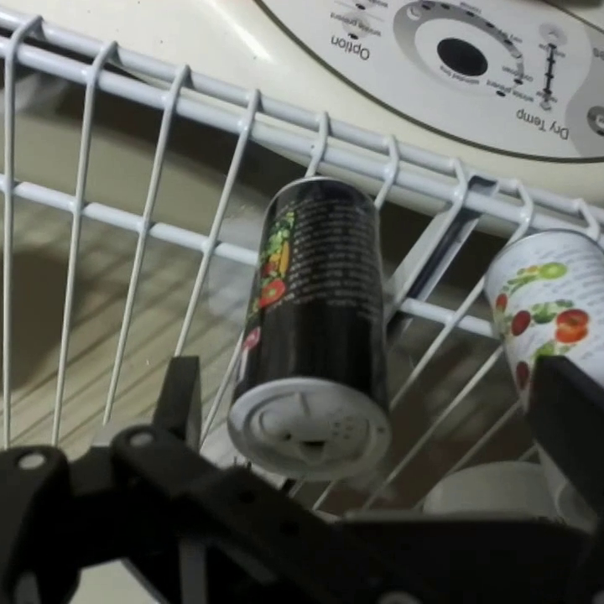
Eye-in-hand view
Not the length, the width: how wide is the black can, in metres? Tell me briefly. The real-world width of the black can is close to 0.04 m.
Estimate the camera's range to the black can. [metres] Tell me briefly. The z-distance from the camera to the black can is 0.16 m.
